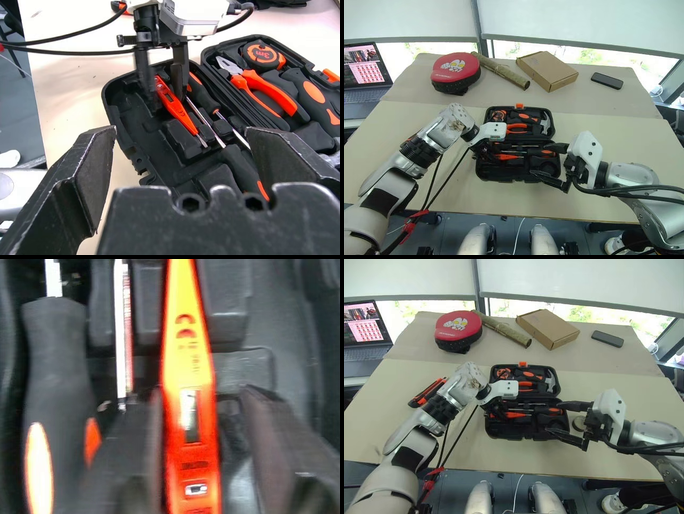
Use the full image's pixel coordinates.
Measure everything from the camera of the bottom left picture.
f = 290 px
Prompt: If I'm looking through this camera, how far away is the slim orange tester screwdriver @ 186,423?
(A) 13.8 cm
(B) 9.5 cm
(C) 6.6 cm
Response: B

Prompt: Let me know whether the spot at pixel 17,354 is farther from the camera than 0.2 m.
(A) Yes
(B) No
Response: B

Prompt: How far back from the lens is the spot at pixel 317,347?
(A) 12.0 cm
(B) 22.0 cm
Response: A

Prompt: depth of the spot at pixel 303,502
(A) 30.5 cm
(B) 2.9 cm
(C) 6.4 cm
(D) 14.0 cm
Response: C

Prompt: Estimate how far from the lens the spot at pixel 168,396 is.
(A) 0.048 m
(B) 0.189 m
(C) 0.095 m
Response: C

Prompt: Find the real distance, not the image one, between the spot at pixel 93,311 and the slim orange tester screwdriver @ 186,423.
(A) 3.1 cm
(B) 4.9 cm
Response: B

